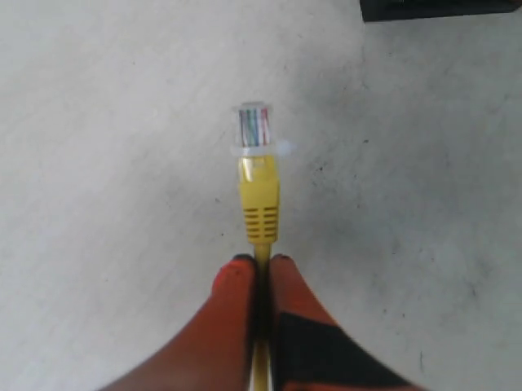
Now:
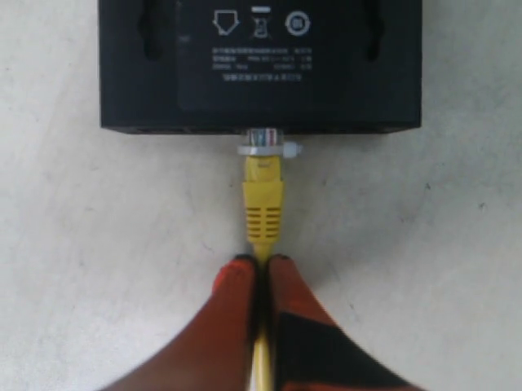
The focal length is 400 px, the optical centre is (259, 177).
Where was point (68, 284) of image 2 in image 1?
[273, 74]
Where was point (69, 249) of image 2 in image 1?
[281, 53]
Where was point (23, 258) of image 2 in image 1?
[250, 48]
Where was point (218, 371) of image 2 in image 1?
on the gripper
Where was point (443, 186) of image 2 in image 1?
[514, 96]
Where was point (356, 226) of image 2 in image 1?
[459, 102]
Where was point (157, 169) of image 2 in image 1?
[348, 25]
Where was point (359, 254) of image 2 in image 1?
[457, 119]
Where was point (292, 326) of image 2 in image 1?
on the gripper
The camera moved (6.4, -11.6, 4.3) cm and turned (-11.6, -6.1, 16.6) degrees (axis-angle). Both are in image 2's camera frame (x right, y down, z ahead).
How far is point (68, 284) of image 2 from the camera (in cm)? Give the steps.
In image 1: (273, 74)
Lens distortion: small
Corrected for the turn = (273, 74) rotated by (11.6, 6.1, -16.6) degrees = (273, -24)
Parallax in y = -24 - 284 = -308 px
Pixels from centre = -24 - 177 = -201 px
Depth = (focal length × move down - pixels from centre × move ahead) / parallax = (400 × (-11.6) - (-201) × 4.3) / (-308) = (-4640 - (-864.3)) / (-308) = -3775.7 / (-308) = 12.3 cm
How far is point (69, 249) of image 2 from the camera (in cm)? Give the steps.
In image 1: (281, 53)
Lens distortion: small
Corrected for the turn = (281, 53) rotated by (11.6, 6.1, -16.6) degrees = (275, -51)
Parallax in y = -51 - 249 = -300 px
Pixels from centre = -51 - 177 = -228 px
Depth = (focal length × move down - pixels from centre × move ahead) / parallax = (400 × (-11.6) - (-228) × 4.3) / (-300) = (-4640 - (-980.4)) / (-300) = -3659.6 / (-300) = 12.2 cm
